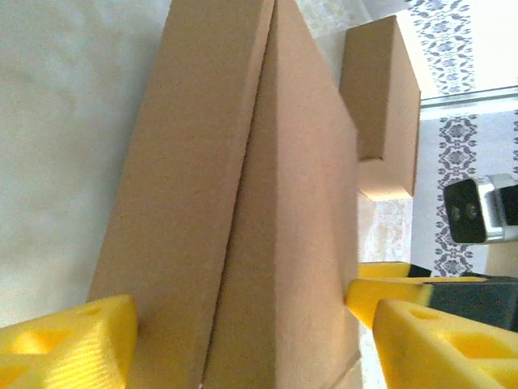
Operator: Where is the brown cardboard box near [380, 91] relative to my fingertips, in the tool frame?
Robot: 0.120 metres to the right, then 0.030 metres up, then 0.250 metres forward
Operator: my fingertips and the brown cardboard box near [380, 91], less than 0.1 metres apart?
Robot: no
